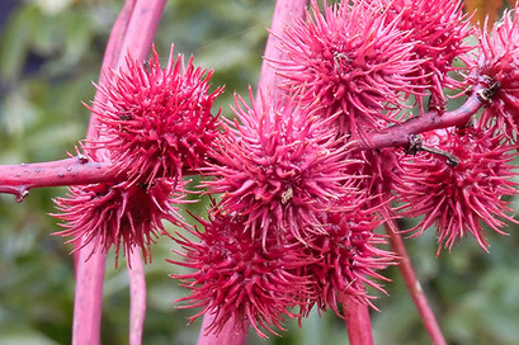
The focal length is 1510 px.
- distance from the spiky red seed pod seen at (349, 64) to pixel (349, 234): 3.7 centimetres
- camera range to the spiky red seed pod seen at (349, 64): 32.1 centimetres
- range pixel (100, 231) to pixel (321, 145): 5.0 centimetres
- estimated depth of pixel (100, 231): 31.7 centimetres
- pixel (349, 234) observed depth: 32.5 centimetres
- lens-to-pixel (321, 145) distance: 31.5 centimetres
